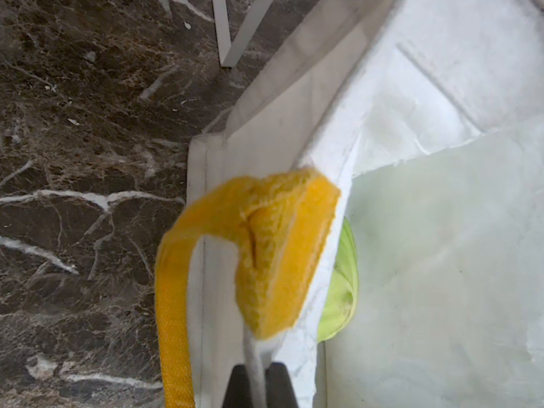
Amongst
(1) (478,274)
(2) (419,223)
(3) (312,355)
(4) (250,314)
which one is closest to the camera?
(4) (250,314)

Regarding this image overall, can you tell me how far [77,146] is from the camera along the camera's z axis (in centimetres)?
24.4

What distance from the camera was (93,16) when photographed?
0.855 feet

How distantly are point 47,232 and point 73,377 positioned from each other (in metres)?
0.089

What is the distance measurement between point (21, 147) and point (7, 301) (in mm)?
94

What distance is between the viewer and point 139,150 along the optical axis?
0.262 m

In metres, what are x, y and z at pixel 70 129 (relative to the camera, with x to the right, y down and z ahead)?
(-0.144, -0.050, 0.243)

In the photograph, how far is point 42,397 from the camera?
0.218m

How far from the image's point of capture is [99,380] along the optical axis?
0.762 feet

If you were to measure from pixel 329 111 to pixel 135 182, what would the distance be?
0.209 meters

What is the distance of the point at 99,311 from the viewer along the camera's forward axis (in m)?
0.237

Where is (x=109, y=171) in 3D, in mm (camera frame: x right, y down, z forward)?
(-119, -23, 251)

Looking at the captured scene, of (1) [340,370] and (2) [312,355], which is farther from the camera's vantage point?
(1) [340,370]

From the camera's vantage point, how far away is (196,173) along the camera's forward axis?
272mm

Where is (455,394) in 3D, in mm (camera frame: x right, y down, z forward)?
(119, 115, 241)

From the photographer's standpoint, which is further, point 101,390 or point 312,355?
point 101,390

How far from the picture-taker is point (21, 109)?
232mm

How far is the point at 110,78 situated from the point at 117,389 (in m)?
0.207

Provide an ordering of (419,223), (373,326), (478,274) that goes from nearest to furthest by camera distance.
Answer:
(478,274) → (419,223) → (373,326)

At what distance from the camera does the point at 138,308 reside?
24.8 cm

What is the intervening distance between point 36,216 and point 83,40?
0.127m

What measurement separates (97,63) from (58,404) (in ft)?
0.722

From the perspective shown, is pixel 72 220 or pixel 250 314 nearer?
pixel 250 314
